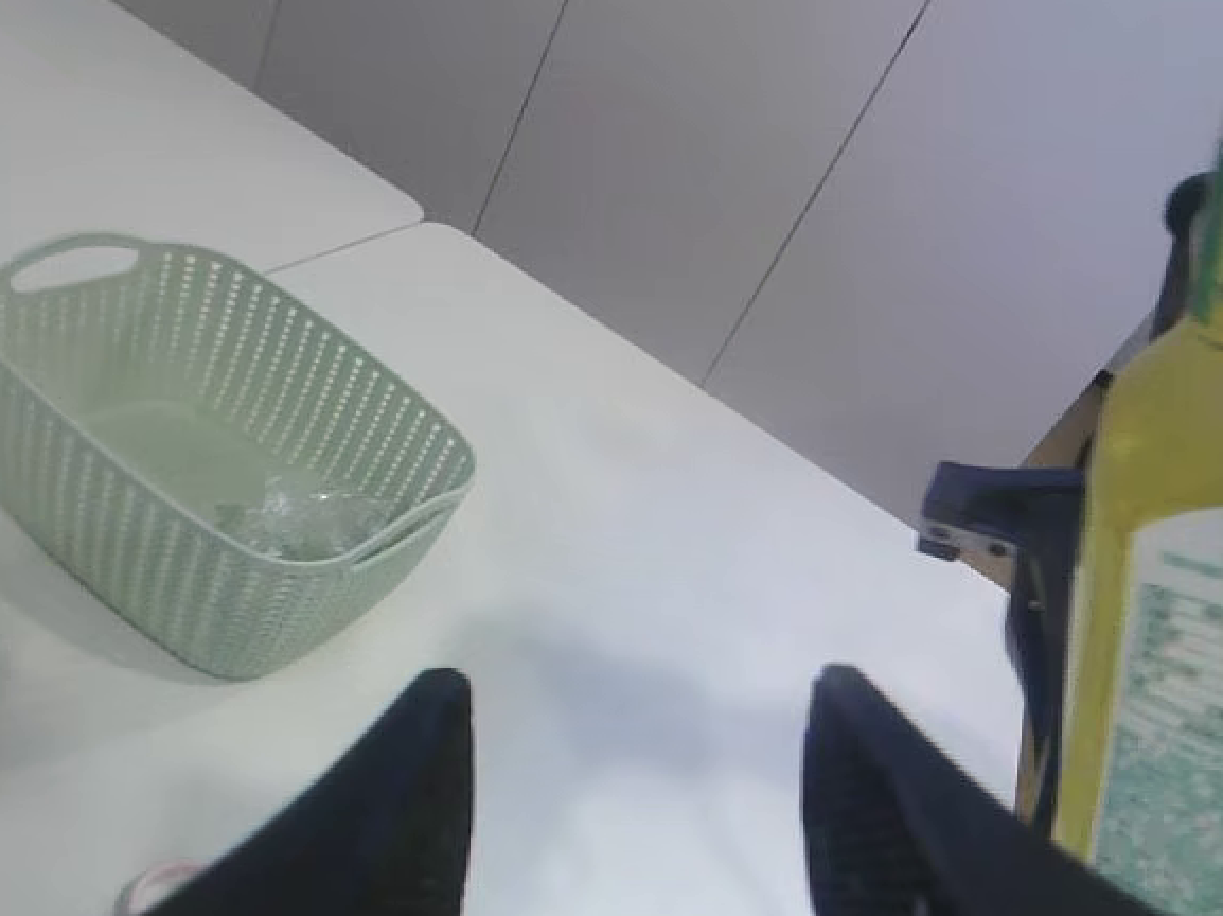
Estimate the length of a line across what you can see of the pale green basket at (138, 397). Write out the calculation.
True size ≈ 17.3 cm
Edges: (72, 572), (294, 299)
Apparent size = √((294 - 72)² + (572 - 299)²) = 352 px
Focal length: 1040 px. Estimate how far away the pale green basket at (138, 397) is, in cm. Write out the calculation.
Distance from the camera = focal length × true size / apparent size = 1040 × 17.3 / 352 = 51.1 cm
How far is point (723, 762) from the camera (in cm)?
55.1
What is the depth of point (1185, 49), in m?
1.106
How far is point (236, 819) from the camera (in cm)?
41.1
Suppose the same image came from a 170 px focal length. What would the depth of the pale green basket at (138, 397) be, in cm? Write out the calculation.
Distance from the camera = focal length × true size / apparent size = 170 × 17.3 / 352 = 8.4 cm
